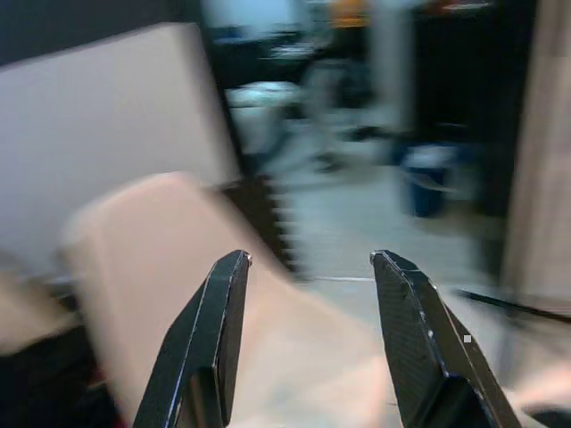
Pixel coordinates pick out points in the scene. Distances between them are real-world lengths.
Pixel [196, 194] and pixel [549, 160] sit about 86 cm from each other.
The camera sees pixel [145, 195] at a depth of 74 cm.
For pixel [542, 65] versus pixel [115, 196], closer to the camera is pixel [115, 196].
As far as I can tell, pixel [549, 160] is 90 cm from the camera.
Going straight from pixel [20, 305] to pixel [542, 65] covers 129 cm.
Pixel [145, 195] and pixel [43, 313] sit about 35 cm from each other.
